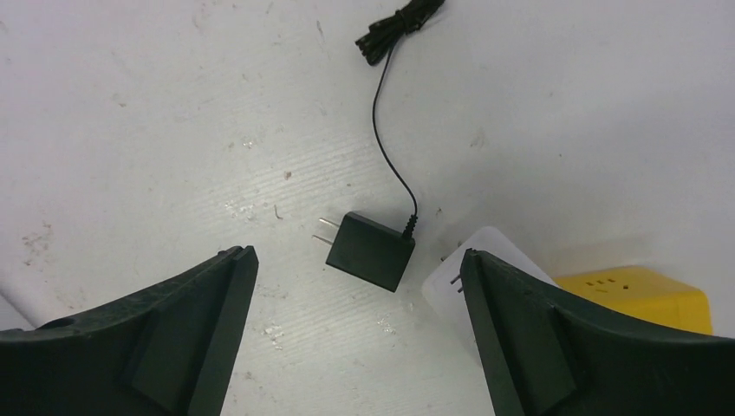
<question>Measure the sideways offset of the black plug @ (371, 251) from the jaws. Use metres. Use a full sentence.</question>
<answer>For the fingers to line up with the black plug @ (371, 251), the hand should shift 0.007 meters right.</answer>
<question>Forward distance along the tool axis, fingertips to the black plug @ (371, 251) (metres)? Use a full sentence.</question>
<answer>Along where the gripper points, the separation between its tips and the black plug @ (371, 251) is 0.048 meters.</answer>
